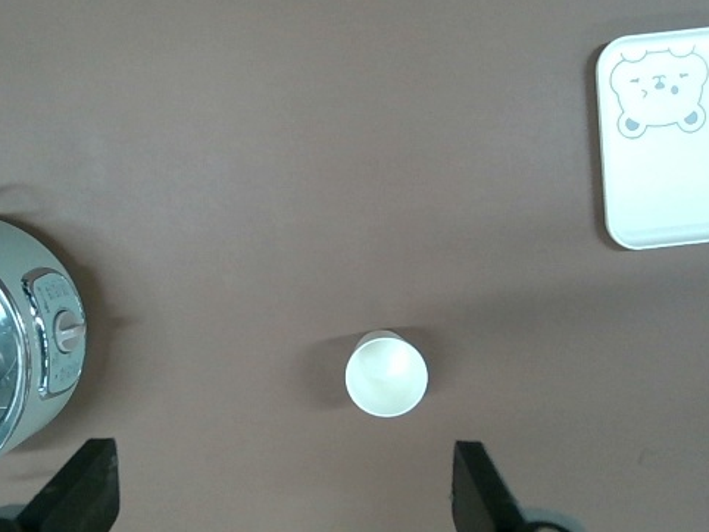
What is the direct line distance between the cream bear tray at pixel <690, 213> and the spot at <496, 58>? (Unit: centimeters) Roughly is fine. 27 cm
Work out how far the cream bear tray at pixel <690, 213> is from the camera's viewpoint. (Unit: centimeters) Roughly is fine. 62 cm
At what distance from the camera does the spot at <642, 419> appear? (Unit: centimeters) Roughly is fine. 65 cm
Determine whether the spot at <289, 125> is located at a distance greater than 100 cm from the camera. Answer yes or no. no
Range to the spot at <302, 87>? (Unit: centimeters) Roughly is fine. 59 cm
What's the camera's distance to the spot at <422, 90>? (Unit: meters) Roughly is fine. 0.60 m
